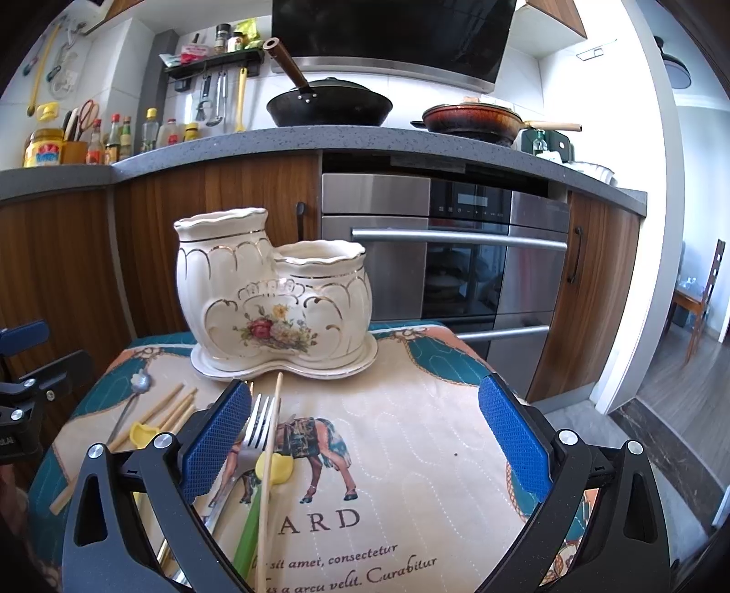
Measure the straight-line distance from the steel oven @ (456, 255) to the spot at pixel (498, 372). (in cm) 35.9 centimetres
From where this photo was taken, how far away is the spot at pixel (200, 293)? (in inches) 7.4 inches
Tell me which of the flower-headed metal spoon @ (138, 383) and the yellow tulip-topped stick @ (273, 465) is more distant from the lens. The flower-headed metal spoon
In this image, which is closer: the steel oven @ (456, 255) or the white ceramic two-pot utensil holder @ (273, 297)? The white ceramic two-pot utensil holder
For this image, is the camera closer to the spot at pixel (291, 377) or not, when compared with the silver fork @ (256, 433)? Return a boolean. False
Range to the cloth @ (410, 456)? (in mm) 170 millimetres
